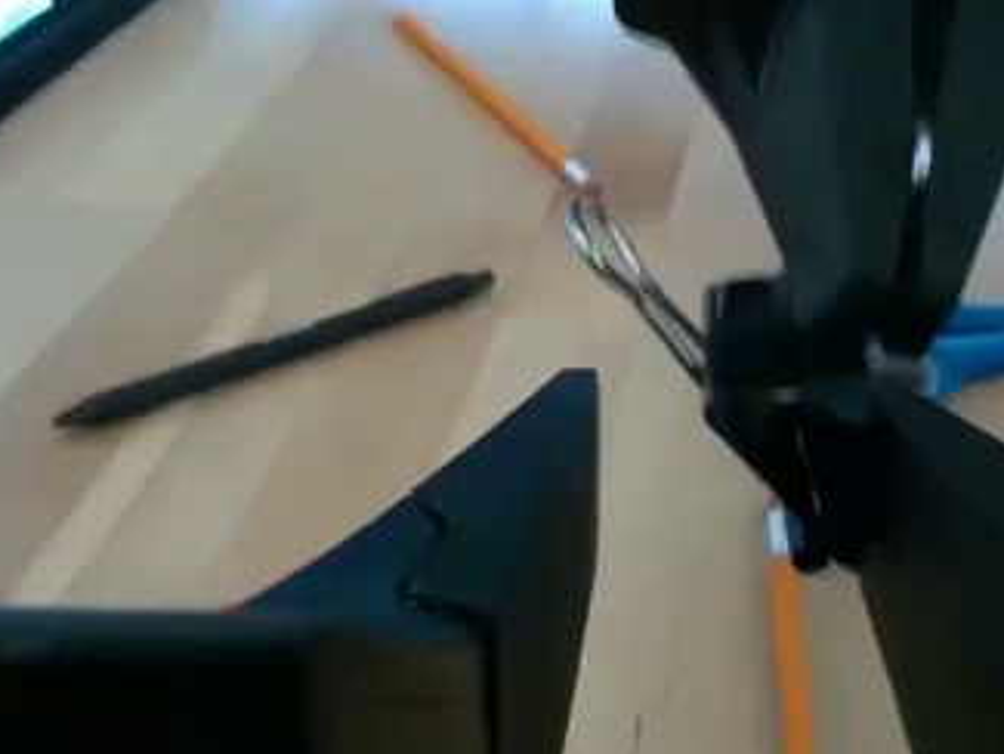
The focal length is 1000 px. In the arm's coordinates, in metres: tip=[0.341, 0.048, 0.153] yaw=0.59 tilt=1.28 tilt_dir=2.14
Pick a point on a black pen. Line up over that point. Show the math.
Black pen: pixel (446, 292)
Going straight down, the gripper lands at: (716, 417)
Gap right in the picture ≈ -0.063 m
Gap up in the picture ≈ 0.196 m
Picture right, in the arm's axes = (cos(yaw), sin(yaw)) = (cos(0.59), sin(0.59)) = (0.831, 0.556)
Picture up, in the arm's axes = (-sin(yaw), cos(yaw)) = (-0.556, 0.831)
Move = gap right × picture right + gap up × picture up = -0.063 × (0.831, 0.556) + 0.196 × (-0.556, 0.831) = (-0.161, 0.128) m
New position = tip + move = (0.341, 0.048) + (-0.161, 0.128) = (0.180, 0.176) m
Distance to move = √((-0.161)² + 0.128²) = 0.206 m
Lined up to begin with (within 0.02 m)? 0.206 ≥ 0.02, so no
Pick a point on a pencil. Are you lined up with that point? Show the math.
Pencil: pixel (412, 29)
Going straight down, the gripper lands at: (716, 417)
Gap right in the picture ≈ -0.109 m
Gap up in the picture ≈ 0.393 m
Picture right, in the arm's axes = (cos(yaw), sin(yaw)) = (cos(0.59), sin(0.59)) = (0.831, 0.556)
Picture up, in the arm's axes = (-sin(yaw), cos(yaw)) = (-0.556, 0.831)
Move = gap right × picture right + gap up × picture up = -0.109 × (0.831, 0.556) + 0.393 × (-0.556, 0.831) = (-0.309, 0.266) m
New position = tip + move = (0.341, 0.048) + (-0.309, 0.266) = (0.032, 0.314) m
Distance to move = √((-0.309)² + 0.266²) = 0.408 m
Lined up (within 0.02 m)? 0.408 ≥ 0.02, so no
